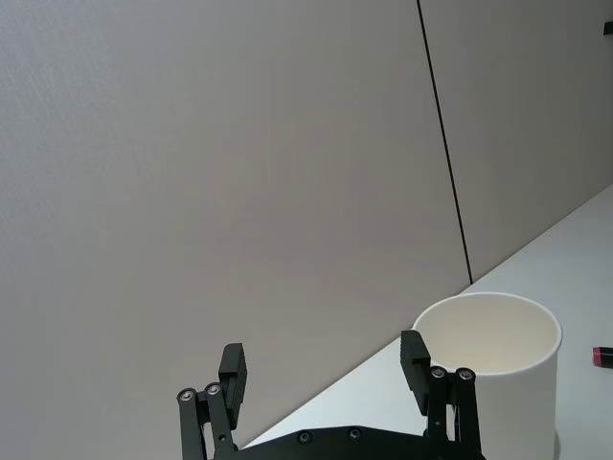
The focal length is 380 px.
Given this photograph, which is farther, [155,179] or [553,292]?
[553,292]

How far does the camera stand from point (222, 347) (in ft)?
1.096

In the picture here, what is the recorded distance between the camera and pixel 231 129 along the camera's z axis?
32.2 centimetres

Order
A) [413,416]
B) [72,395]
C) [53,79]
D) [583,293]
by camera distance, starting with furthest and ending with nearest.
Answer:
[583,293] > [413,416] > [72,395] > [53,79]

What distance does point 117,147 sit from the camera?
279 mm

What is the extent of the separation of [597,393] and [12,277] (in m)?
0.454

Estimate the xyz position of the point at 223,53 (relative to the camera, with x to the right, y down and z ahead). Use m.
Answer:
(-0.070, -0.142, 0.312)

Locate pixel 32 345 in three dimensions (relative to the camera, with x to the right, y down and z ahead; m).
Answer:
(-0.193, 0.085, 0.262)

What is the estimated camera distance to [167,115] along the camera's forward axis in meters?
0.295

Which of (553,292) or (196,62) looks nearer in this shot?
(196,62)

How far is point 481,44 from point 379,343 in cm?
38.9

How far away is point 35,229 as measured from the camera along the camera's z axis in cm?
25.8

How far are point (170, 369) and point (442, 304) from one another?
0.737ft

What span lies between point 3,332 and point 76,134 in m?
0.143

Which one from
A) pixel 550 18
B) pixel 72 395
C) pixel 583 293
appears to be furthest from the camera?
pixel 550 18

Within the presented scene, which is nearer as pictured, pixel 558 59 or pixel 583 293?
pixel 583 293

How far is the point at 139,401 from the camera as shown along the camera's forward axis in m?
0.302

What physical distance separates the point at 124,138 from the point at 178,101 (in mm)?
51

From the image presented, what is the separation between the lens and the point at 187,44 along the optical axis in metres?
0.297

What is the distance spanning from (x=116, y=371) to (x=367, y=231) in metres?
0.265

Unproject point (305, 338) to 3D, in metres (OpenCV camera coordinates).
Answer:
(-0.003, 0.115, 0.379)

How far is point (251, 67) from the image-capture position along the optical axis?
0.325 m

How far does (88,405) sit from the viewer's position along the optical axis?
283 millimetres
